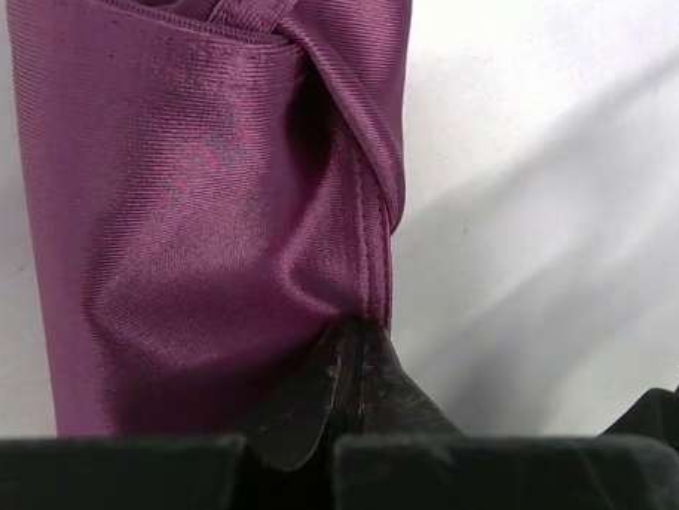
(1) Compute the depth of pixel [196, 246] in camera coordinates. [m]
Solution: About 0.124m.
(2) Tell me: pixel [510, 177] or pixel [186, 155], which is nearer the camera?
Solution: Pixel [186, 155].
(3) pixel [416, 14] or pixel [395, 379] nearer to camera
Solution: Pixel [395, 379].
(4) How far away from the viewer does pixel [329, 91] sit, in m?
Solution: About 0.123m.
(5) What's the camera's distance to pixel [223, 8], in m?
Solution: About 0.107m.
